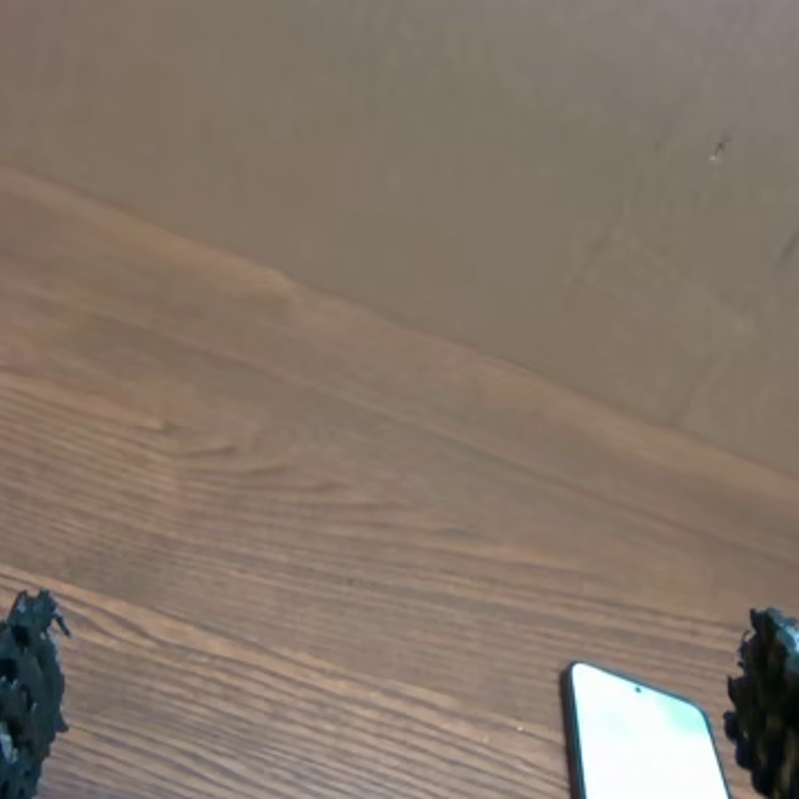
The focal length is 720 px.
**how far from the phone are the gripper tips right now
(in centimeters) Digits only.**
28.3

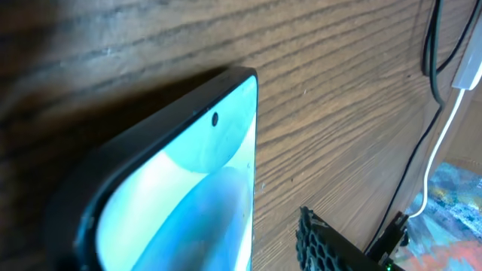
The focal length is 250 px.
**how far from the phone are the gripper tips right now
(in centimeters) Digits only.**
4.9

